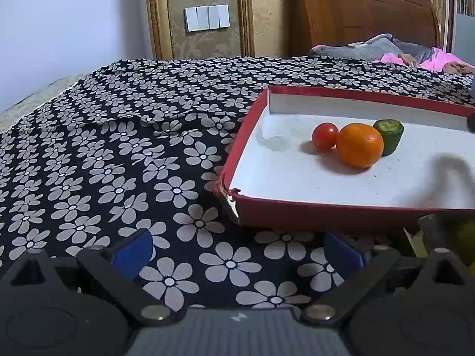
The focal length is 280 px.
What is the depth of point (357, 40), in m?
1.299
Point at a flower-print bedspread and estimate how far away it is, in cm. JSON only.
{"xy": [116, 157], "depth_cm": 28.2}
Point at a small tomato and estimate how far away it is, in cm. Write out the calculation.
Pixel: (325, 136)
Endpoints: (320, 152), (328, 122)
Size in the image = sqrt((328 - 320)^2 + (152 - 122)^2) = 31 px
Physical size: about 3.0 cm
Distance = focal length * physical size / size in the image = 280 * 3.0 / 31 = 27.1 cm
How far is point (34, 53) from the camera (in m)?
0.700
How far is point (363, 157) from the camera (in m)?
0.226
